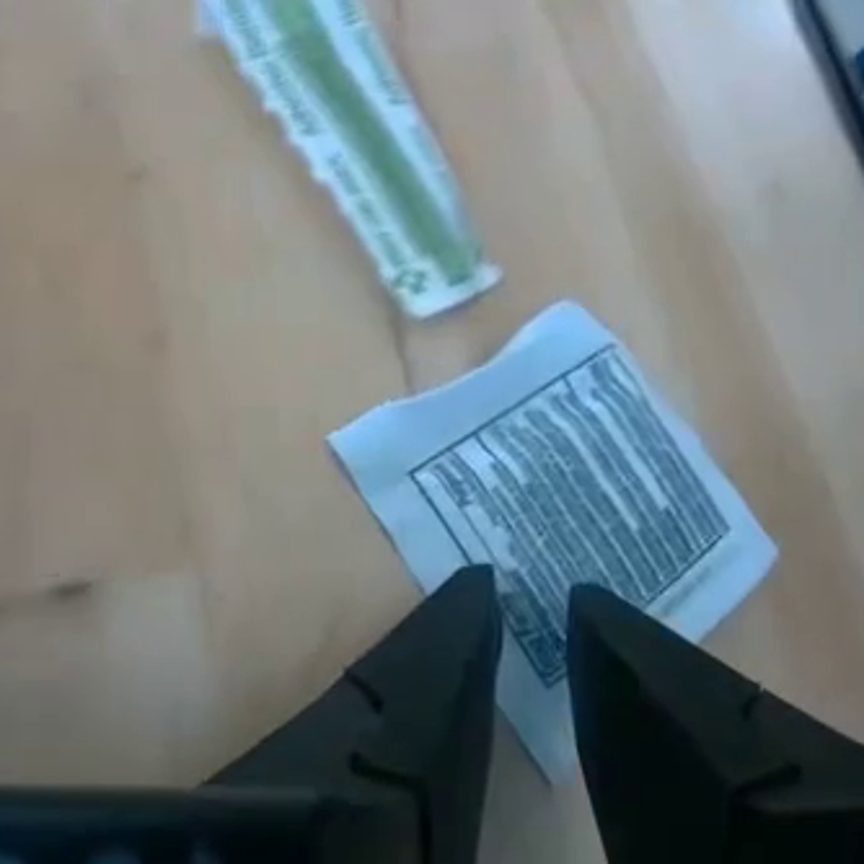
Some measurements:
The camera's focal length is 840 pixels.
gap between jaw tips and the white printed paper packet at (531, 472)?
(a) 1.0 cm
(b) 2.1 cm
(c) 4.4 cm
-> b
